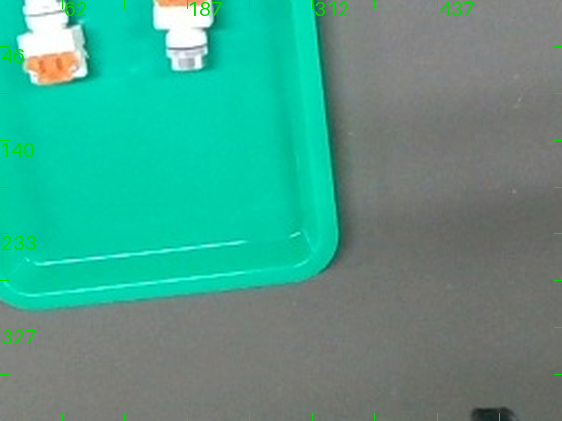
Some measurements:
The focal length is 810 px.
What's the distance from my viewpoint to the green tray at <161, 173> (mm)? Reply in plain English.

Looking through the camera, the green tray at <161, 173> is about 592 mm away.

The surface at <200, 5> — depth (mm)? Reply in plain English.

The surface at <200, 5> appears at a camera distance of 521 mm.

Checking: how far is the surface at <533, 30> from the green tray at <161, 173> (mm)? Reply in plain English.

Between the surface at <533, 30> and the green tray at <161, 173>, the distance is 286 mm.

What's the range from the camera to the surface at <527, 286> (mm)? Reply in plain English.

By my estimate, the surface at <527, 286> is 623 mm from the camera.

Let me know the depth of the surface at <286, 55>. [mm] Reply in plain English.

The range from the camera to the surface at <286, 55> is 548 mm.

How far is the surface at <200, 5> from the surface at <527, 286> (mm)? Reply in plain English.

The actual distance between the surface at <200, 5> and the surface at <527, 286> is close to 328 mm.

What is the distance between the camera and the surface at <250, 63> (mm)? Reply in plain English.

The surface at <250, 63> lies at roughly 562 mm from the camera.

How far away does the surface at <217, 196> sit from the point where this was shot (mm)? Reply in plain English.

By my estimate, the surface at <217, 196> is 597 mm from the camera.

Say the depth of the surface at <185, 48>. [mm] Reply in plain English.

The distance from the camera to the surface at <185, 48> comes out to 534 mm.

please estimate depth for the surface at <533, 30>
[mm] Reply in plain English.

The surface at <533, 30> lies at roughly 552 mm from the camera.

